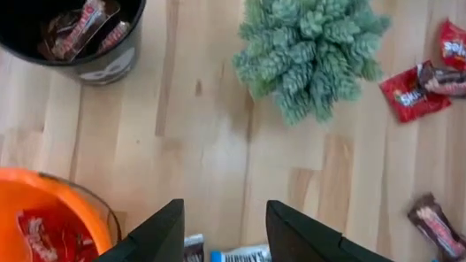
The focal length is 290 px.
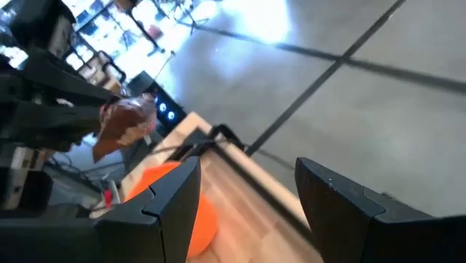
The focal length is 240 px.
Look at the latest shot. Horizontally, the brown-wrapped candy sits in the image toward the left.
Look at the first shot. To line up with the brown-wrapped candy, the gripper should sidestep right.
